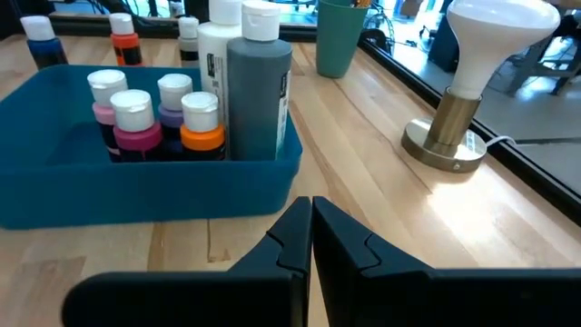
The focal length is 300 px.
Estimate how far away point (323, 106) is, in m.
0.452
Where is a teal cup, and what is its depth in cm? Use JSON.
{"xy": [341, 17], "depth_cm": 47.3}
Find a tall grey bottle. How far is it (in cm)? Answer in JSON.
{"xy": [259, 55], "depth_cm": 20.2}
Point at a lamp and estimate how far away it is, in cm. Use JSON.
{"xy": [497, 26], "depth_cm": 25.6}
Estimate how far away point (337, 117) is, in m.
0.429
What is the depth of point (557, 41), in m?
3.233
